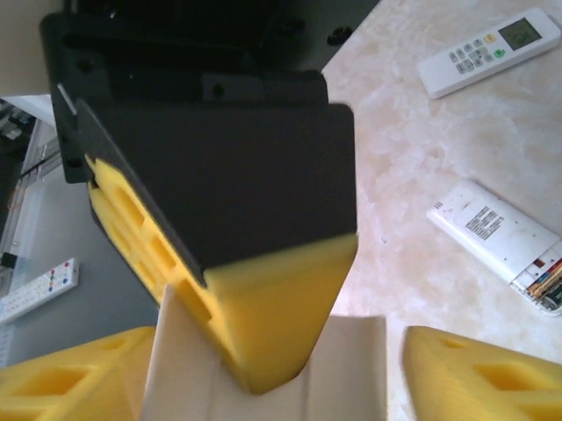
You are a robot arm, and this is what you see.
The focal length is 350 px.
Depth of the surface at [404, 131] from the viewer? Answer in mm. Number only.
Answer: 397
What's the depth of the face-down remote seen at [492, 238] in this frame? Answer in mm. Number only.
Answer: 291
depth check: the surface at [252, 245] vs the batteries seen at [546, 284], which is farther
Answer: batteries seen at [546, 284]
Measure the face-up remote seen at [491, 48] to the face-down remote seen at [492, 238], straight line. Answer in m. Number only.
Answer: 0.220
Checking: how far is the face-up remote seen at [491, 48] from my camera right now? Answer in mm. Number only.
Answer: 370
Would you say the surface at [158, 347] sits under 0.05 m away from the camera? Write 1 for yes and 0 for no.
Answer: 0
